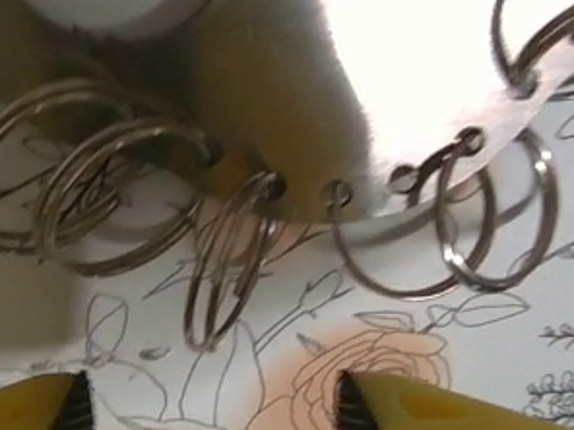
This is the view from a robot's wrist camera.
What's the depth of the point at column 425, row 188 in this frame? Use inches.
4.2in
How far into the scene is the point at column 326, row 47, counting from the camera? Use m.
0.092m
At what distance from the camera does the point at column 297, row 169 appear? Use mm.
98mm
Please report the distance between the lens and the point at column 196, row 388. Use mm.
114mm
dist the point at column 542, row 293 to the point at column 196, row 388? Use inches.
2.2in
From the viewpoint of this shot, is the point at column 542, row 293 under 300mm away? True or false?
true
